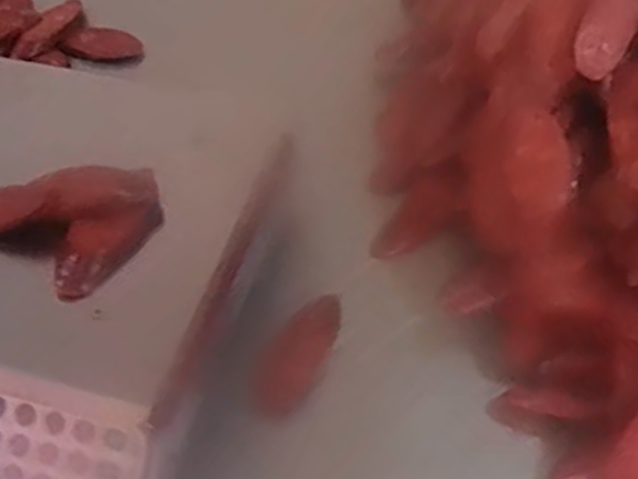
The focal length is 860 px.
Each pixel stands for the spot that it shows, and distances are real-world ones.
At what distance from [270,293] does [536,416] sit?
8.03 inches

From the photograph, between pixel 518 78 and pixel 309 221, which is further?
pixel 309 221

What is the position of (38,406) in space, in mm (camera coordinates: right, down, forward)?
(-163, 97, 498)

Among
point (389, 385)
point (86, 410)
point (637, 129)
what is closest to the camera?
point (86, 410)

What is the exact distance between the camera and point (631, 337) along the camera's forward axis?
53.6cm

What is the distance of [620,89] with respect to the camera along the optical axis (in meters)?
0.560

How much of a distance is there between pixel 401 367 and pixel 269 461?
4.62 inches

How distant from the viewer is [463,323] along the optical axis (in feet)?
2.089

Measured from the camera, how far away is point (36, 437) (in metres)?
0.502

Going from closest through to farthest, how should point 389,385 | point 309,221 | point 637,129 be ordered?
1. point 637,129
2. point 389,385
3. point 309,221

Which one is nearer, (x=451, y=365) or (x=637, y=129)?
(x=637, y=129)

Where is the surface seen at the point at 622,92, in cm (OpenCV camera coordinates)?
(19.5, -9.5, 55.8)

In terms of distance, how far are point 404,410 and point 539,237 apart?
150 millimetres

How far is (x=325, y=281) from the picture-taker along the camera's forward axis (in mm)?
655

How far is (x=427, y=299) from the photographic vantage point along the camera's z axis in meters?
0.650

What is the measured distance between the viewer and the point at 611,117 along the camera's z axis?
560 mm

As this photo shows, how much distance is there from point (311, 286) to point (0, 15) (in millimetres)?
454

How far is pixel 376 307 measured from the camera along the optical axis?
2.128 feet

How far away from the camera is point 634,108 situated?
21.72 inches

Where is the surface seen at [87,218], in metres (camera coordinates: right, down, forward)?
(-0.146, -0.013, 0.541)

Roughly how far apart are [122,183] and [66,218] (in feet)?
0.135

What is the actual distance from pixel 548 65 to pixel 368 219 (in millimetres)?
188

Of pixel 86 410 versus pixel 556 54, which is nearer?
pixel 86 410
